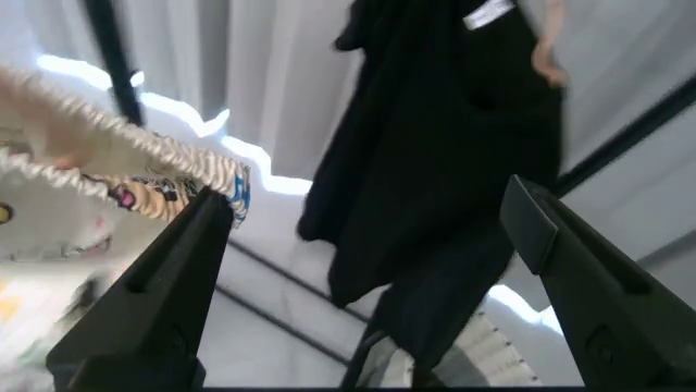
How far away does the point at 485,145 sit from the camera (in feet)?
1.05

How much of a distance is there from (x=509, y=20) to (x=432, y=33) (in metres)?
0.10

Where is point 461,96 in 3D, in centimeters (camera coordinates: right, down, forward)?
(11.1, -9.6, 34.1)

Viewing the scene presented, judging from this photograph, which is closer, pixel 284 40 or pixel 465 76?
pixel 465 76

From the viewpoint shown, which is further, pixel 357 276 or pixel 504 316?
pixel 504 316

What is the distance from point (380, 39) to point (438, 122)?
185mm

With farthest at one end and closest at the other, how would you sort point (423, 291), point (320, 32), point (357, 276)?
point (320, 32), point (357, 276), point (423, 291)

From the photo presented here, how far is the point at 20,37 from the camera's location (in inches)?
46.98

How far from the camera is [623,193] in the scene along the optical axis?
0.78 m

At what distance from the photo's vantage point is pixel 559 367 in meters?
1.22

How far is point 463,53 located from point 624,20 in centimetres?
44.3

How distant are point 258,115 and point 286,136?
10.8 centimetres

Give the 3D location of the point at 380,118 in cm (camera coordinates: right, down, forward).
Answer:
(4.6, -10.7, 48.7)

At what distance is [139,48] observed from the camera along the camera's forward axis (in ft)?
3.52

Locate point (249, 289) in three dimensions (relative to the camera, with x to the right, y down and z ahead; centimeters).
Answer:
(-30.2, 28.9, 109.4)

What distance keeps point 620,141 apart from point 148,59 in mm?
1224

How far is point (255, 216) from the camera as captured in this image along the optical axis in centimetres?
119.7

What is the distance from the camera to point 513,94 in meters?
0.29

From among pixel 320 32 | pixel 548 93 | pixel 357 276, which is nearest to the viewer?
pixel 548 93

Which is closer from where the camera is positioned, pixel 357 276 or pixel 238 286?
pixel 357 276

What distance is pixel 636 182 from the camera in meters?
0.76

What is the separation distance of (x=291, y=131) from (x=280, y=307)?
53.9cm

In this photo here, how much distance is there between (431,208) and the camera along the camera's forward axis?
385 mm
